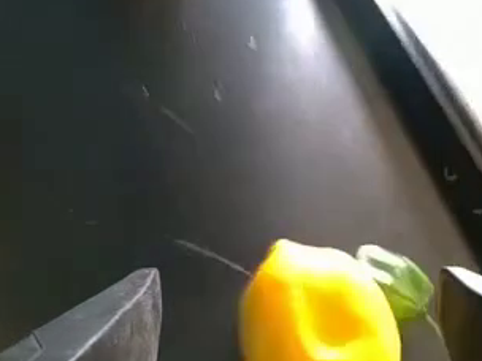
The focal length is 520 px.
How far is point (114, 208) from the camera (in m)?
0.20
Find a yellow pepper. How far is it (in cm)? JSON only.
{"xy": [321, 344], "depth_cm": 15.2}
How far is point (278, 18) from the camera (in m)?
0.31
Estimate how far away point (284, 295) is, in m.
0.16
